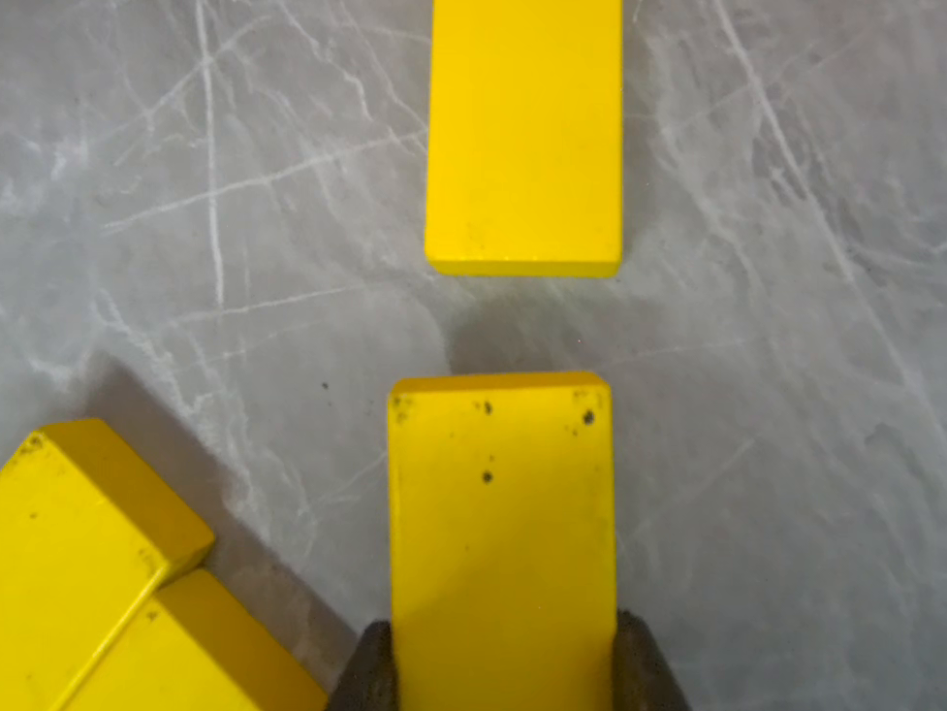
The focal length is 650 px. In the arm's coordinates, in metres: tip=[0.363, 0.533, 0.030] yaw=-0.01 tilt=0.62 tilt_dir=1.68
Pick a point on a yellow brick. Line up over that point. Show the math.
Yellow brick: pixel (500, 523)
Where the gripper would land: (515, 658)
Offset right in the picture ≈ -0.002 m
Offset up in the picture ≈ 0.018 m
Picture right, in the arm's axes = (cos(yaw), sin(yaw)) = (cos(-0.01), sin(-0.01)) = (1.000, -0.010)
Picture up, in the arm's axes = (-sin(yaw), cos(yaw)) = (0.010, 1.000)
Move = offset right * picture right + offset up * picture up = -0.002 * (1.000, -0.010) + 0.018 * (0.010, 1.000) = (-0.002, 0.018) m
Goal = tip + move = (0.363, 0.533) + (-0.002, 0.018) = (0.361, 0.551) m
Length of the move = sqrt((-0.002)^2 + 0.018^2) = 0.018 m
Lined up to begin with (within 0.02 m)? 0.018 < 0.02, so yes
